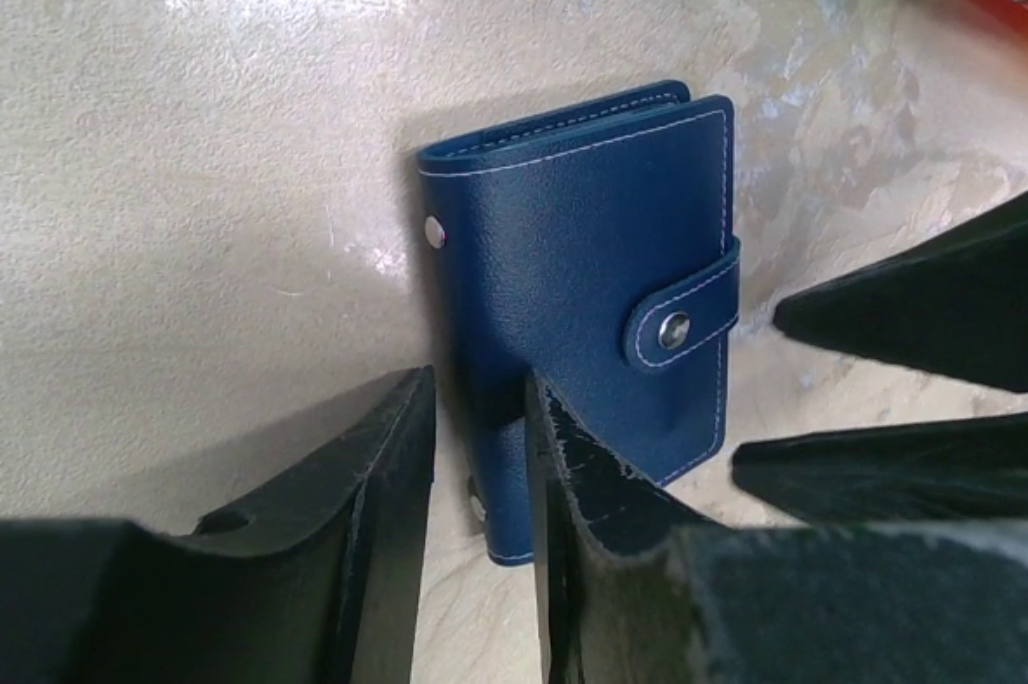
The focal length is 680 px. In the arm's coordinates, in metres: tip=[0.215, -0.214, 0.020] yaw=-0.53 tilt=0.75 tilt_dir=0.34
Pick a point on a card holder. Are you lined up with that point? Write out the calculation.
Card holder: pixel (579, 223)
Going straight down, the gripper lands at: (477, 384)
Gap right in the picture ≈ 0.020 m
Gap up in the picture ≈ 0.036 m
Picture right, in the arm's axes = (cos(yaw), sin(yaw)) = (cos(-0.53), sin(-0.53)) = (0.863, -0.506)
Picture up, in the arm's axes = (-sin(yaw), cos(yaw)) = (0.506, 0.863)
Move = gap right × picture right + gap up × picture up = 0.020 × (0.863, -0.506) + 0.036 × (0.506, 0.863) = (0.035, 0.021) m
Target = tip + move = (0.215, -0.214) + (0.035, 0.021) = (0.250, -0.193) m
Length of the move = √(0.035² + 0.021²) = 0.041 m
Lined up (within 0.02 m)? 0.041 ≥ 0.02, so no
